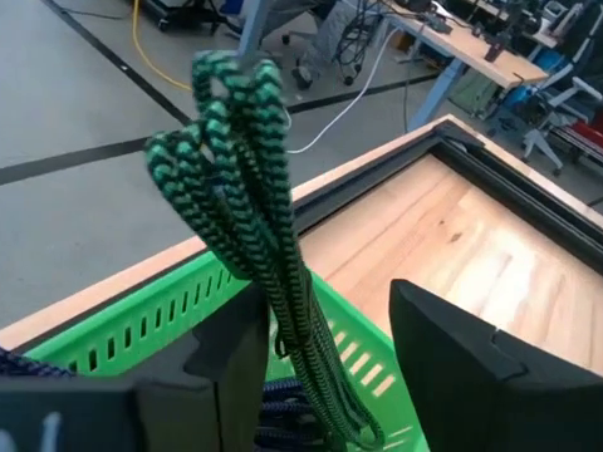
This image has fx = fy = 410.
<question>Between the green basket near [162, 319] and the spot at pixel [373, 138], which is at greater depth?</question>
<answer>The spot at pixel [373, 138]</answer>
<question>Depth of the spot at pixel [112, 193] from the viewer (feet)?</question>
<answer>4.6 ft</answer>
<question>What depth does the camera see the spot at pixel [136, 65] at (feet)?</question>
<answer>6.9 ft</answer>
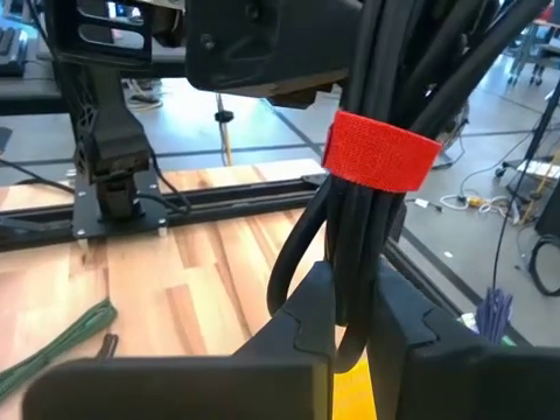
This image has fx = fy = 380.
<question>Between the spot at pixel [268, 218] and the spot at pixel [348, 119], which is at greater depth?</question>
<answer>The spot at pixel [268, 218]</answer>
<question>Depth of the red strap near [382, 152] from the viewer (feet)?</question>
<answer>0.3 ft</answer>
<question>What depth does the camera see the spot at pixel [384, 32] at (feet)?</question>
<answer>0.3 ft</answer>
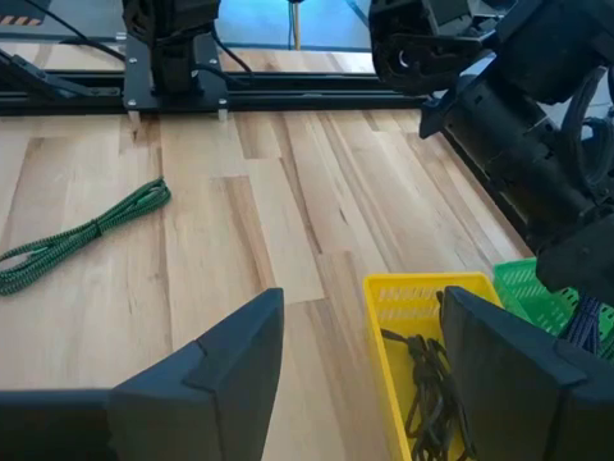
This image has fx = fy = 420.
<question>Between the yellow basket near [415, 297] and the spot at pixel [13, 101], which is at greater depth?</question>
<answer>The spot at pixel [13, 101]</answer>
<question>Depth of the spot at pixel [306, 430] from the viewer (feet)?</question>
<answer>1.0 ft</answer>
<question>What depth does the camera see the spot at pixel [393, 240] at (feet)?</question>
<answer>1.5 ft</answer>
